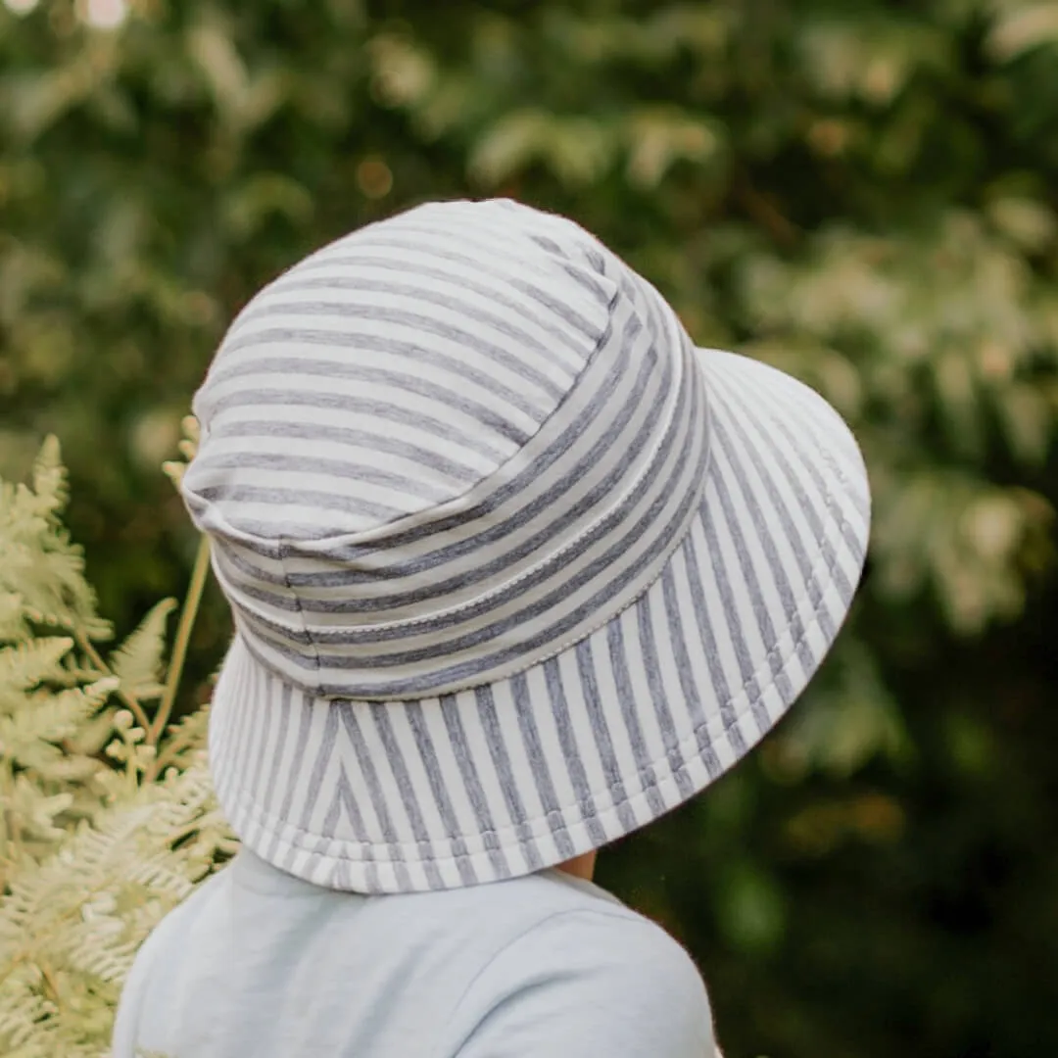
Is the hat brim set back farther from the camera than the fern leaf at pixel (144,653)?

no

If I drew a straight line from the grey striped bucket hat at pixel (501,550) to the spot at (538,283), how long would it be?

9.0 cm

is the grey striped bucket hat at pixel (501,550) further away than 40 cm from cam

yes

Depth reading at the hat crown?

66.5 cm

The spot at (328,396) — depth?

67.2 cm

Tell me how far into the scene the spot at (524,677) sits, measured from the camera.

69.1 cm

